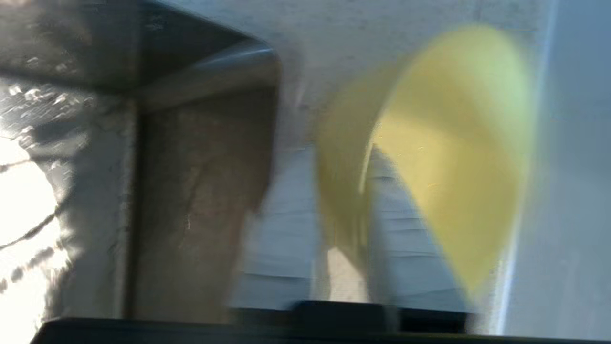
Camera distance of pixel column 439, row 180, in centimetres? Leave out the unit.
18.4
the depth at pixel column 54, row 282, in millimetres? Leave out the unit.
262
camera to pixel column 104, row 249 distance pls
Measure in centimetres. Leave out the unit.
28.2
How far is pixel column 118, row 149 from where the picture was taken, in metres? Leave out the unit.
0.282
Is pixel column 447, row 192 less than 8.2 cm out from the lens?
No
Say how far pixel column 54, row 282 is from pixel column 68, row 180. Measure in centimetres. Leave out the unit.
8.9
